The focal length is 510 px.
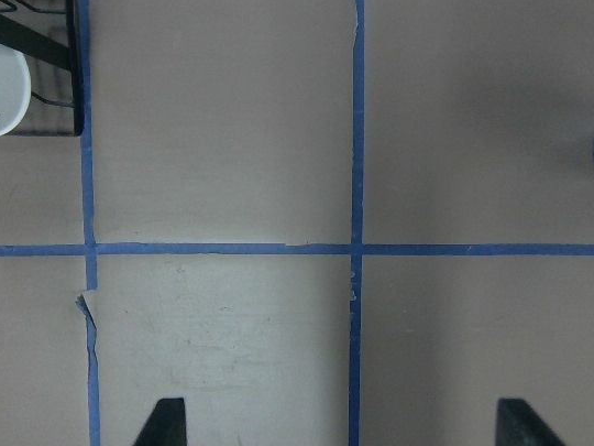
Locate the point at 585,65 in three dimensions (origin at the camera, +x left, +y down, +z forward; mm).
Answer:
(-251, -137, 444)

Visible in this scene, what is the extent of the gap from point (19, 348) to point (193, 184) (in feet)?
0.73

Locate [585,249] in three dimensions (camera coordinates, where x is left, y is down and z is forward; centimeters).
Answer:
(-25.8, 2.4, 45.4)

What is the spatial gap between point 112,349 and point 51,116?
216mm

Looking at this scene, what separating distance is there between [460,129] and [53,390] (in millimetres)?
440

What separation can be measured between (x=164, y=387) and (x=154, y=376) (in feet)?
0.04

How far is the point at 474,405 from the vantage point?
0.47 m

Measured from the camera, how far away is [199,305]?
464 mm

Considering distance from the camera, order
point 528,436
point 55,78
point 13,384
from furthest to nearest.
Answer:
point 13,384 > point 55,78 > point 528,436

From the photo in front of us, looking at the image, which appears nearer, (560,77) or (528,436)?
(528,436)

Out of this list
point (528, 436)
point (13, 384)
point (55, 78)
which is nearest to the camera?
point (528, 436)

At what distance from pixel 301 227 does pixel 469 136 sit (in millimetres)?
168

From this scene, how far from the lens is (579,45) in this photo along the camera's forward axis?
1.452 feet

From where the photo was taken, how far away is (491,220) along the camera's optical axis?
1.490 ft

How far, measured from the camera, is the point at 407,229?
45.6 centimetres

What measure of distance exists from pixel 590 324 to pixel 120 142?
0.45m

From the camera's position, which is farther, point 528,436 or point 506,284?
point 506,284

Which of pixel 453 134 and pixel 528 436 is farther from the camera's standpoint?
pixel 453 134

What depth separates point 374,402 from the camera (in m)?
0.47

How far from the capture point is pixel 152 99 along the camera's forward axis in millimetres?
452

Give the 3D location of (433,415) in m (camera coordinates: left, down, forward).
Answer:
(-0.126, 0.177, 0.467)

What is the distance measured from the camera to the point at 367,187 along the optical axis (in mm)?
454

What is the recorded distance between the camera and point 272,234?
18.05 inches
